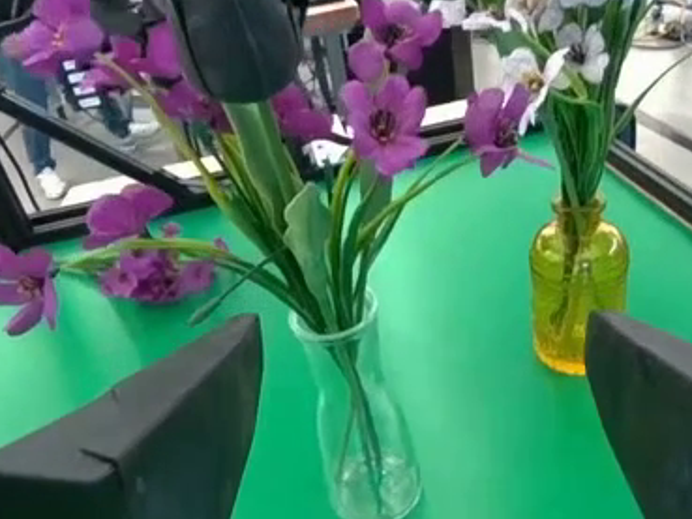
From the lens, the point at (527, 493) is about 36.4 centimetres away.
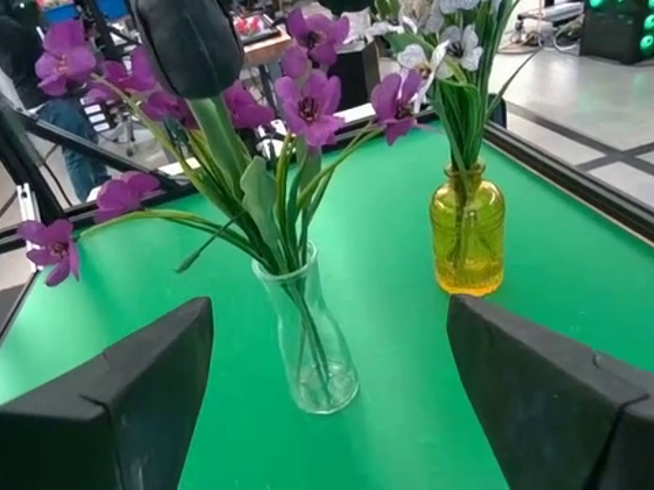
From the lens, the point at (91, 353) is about 48.3 centimetres away.
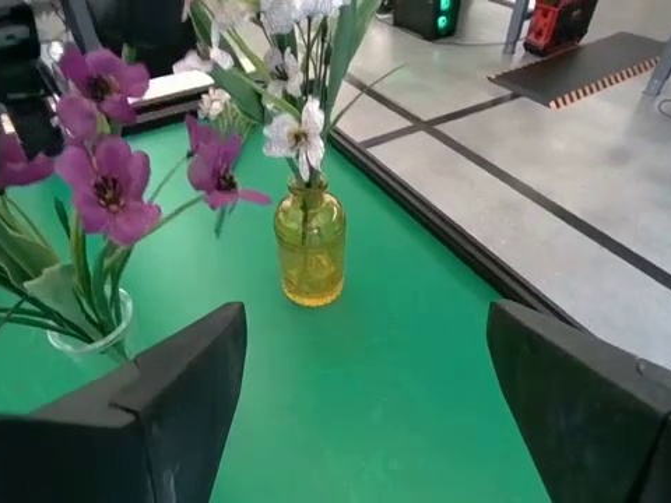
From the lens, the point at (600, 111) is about 271.9 centimetres away.
